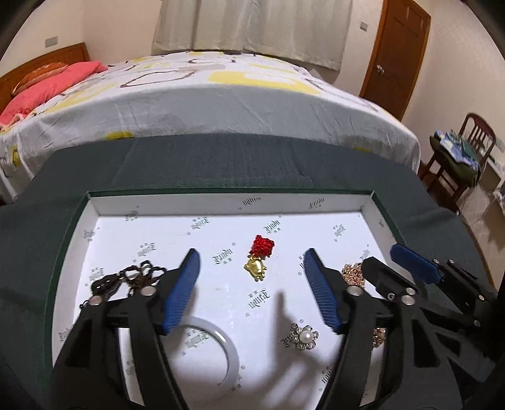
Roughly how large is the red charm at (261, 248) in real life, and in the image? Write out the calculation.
Real size ≈ 1.8 cm
Endpoints: (259, 257), (265, 238)
Size in pixels = sqrt((265 - 259)^2 + (257 - 238)^2) = 20 px
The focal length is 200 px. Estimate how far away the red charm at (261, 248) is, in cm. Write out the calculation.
Distance = focal length * real size / size in pixels = 200 * 1.8 / 20 = 18.0 cm
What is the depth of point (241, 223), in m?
0.191
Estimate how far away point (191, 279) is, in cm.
10.1
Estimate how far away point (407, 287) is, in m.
0.084
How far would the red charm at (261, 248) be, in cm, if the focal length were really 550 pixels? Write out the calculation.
Distance = focal length * real size / size in pixels = 550 * 1.8 / 20 = 49.5 cm
